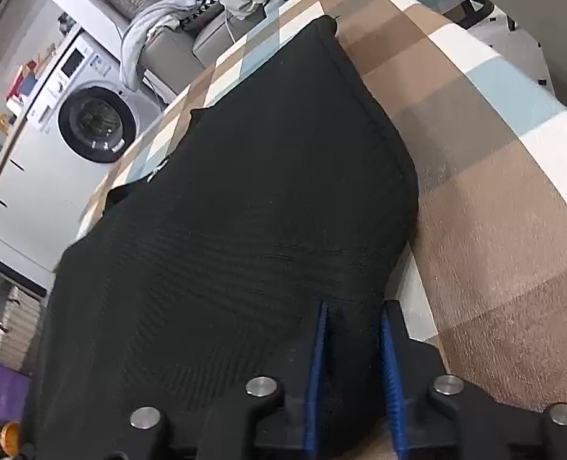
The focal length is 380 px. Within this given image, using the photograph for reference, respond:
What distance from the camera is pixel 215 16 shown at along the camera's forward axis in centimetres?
160.4

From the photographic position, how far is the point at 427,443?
0.207ft

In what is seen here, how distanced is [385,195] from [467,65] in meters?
0.10

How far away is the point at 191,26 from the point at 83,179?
1259 millimetres

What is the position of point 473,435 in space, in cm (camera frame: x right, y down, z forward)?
(3.5, 4.0, 5.8)

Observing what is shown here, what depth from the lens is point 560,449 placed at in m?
0.05

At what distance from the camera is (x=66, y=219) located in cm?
248.8

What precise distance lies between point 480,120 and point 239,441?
0.17 m

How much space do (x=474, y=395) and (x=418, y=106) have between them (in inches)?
6.70

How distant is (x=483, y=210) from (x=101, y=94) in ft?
6.79

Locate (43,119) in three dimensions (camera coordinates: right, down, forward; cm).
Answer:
(-145.5, -62.4, 184.3)

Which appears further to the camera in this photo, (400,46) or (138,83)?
(138,83)

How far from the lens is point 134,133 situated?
6.388 feet

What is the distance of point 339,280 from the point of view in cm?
14.6

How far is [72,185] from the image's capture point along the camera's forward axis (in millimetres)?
2284

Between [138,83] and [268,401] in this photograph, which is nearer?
[268,401]

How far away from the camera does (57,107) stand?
1810 mm

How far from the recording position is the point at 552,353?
0.303 ft

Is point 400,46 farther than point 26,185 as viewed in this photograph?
No

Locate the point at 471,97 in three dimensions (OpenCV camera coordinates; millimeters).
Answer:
(96, -69, 170)

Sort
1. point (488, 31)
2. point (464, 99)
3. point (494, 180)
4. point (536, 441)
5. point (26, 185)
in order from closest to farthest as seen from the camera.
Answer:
point (536, 441) < point (494, 180) < point (464, 99) < point (488, 31) < point (26, 185)

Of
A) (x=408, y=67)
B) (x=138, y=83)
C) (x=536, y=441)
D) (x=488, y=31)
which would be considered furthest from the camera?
(x=138, y=83)

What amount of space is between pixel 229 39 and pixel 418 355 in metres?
1.70
